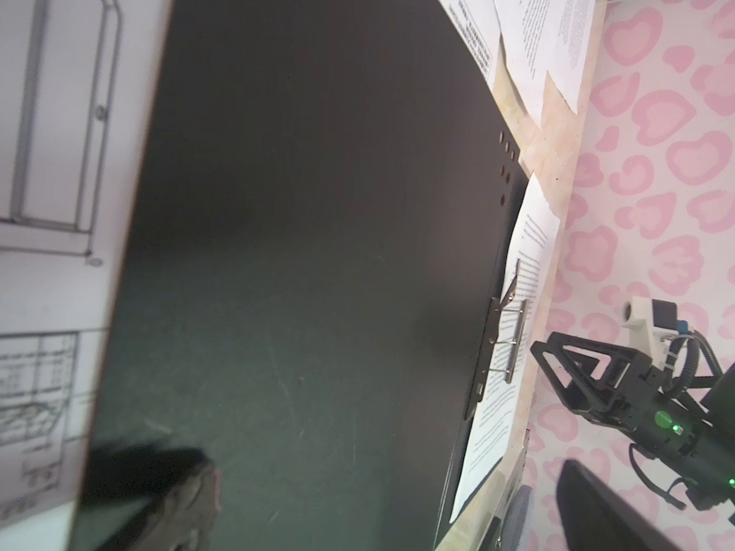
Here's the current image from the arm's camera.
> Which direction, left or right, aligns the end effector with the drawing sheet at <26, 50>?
left
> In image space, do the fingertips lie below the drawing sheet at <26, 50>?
yes
